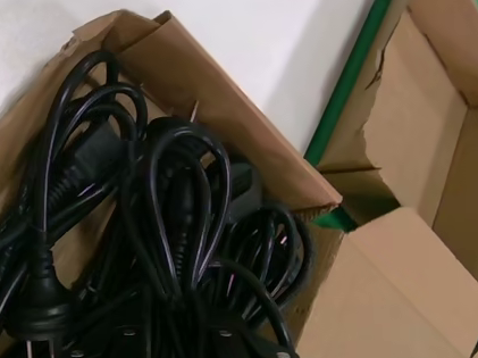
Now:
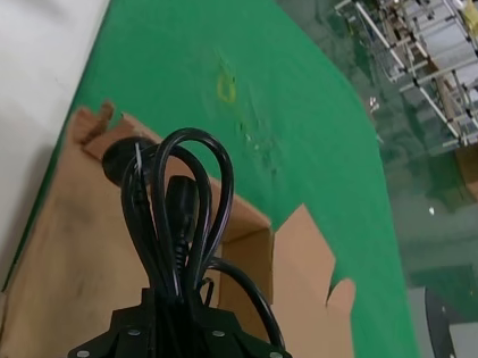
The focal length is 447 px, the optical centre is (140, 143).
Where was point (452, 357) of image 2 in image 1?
out of view
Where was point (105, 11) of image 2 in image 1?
out of view
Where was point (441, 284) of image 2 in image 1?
out of view
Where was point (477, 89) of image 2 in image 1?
out of view
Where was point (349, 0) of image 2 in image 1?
out of view
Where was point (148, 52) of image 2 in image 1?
out of view
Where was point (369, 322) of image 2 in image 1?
out of view
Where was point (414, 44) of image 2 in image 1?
out of view
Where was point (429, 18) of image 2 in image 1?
out of view
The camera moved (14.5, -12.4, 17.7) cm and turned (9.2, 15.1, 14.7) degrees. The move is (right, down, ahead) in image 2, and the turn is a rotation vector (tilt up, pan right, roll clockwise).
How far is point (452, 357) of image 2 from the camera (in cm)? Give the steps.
Match in image 1: out of view, so can't triangulate
Depth: about 191.7 cm
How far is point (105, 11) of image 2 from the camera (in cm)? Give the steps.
Match in image 1: out of view, so can't triangulate
Depth: about 44.8 cm
